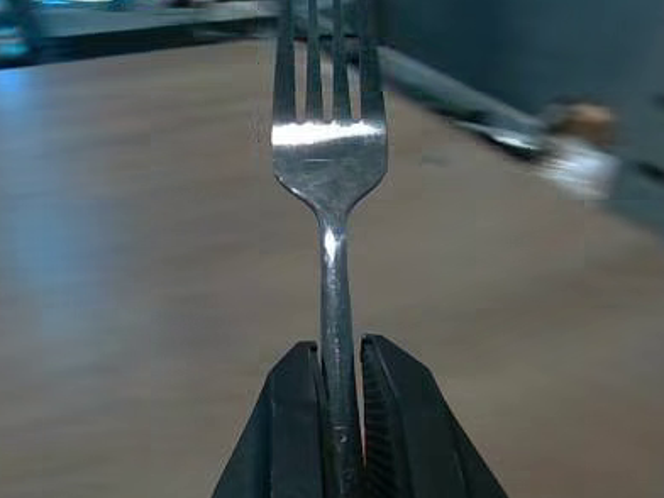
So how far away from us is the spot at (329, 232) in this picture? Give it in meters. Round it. 0.13m or so.
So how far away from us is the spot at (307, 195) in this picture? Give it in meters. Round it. 0.13m or so.
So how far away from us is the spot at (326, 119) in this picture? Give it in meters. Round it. 0.14m or so.
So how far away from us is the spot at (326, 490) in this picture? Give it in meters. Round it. 0.07m or so.
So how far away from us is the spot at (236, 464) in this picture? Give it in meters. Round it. 0.08m or so.
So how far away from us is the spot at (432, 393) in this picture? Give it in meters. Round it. 0.09m or so.
